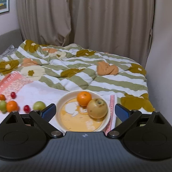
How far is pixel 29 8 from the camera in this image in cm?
103.5

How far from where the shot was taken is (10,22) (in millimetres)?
1046

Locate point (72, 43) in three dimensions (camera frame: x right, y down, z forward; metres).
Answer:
(-0.199, -0.649, 1.408)

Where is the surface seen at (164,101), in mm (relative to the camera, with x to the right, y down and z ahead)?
(648, 137, 611)

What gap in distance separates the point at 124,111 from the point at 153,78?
106.2cm

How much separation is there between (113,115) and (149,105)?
292 mm

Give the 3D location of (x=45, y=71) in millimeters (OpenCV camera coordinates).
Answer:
(-369, -131, 853)

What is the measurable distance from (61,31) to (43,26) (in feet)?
1.103

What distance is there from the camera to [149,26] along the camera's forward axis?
87.2 cm

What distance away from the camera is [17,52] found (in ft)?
3.377

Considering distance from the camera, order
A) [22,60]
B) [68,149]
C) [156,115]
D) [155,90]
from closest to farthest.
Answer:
[68,149]
[156,115]
[155,90]
[22,60]

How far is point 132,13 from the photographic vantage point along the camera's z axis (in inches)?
35.34

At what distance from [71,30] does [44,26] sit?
1.450 ft

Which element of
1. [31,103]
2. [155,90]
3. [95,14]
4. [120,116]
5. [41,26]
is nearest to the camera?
[120,116]

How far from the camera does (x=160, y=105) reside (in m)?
0.669

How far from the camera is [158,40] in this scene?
76.6cm

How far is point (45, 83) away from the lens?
2.477 feet

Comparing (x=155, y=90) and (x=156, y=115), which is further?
(x=155, y=90)

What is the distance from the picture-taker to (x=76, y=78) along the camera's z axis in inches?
29.29

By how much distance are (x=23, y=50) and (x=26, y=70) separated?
46.4 centimetres

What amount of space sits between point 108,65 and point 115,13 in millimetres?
733

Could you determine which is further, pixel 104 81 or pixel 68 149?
pixel 104 81

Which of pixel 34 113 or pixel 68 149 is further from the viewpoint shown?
pixel 34 113
